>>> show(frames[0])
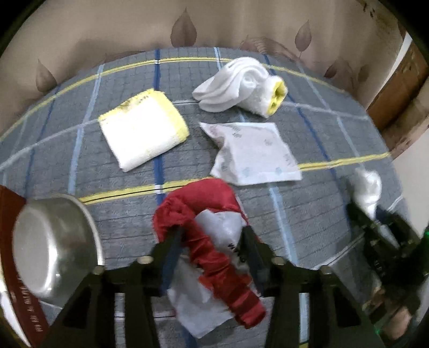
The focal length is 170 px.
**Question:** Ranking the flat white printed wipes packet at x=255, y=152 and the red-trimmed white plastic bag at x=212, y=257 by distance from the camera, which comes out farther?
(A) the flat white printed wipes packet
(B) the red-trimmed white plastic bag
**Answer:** (A)

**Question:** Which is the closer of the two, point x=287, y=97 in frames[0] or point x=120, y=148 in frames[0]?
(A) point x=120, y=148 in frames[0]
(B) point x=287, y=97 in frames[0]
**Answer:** (A)

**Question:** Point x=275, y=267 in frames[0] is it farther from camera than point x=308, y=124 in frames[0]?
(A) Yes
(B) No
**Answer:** (B)

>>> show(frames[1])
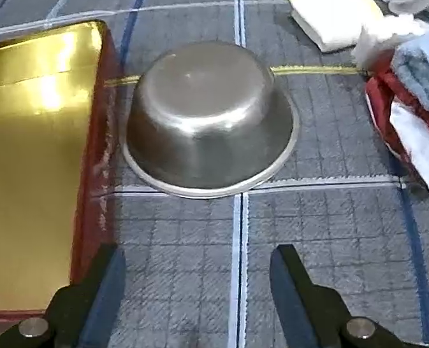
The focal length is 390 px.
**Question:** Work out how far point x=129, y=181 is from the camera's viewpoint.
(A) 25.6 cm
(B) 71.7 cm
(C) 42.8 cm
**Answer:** (A)

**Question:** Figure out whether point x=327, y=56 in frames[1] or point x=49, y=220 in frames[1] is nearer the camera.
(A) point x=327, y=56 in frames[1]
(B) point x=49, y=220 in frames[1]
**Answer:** (B)

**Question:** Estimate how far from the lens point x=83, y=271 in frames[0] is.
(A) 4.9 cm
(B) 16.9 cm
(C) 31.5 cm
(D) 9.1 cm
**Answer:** (D)

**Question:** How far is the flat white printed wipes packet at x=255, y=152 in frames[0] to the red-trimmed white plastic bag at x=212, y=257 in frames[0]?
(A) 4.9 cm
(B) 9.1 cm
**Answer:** (B)

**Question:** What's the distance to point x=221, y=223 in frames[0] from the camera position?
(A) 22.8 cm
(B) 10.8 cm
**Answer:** (B)

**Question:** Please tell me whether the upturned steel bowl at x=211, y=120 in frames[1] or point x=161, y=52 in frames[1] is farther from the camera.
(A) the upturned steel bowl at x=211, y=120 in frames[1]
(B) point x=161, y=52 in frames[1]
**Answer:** (B)

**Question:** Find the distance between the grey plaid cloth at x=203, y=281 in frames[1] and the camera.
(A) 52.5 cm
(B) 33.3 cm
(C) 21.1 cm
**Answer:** (C)

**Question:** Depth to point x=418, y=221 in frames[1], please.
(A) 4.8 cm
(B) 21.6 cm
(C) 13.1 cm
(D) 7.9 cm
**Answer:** (B)

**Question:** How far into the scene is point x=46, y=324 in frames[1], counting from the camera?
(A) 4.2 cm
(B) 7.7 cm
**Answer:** (B)

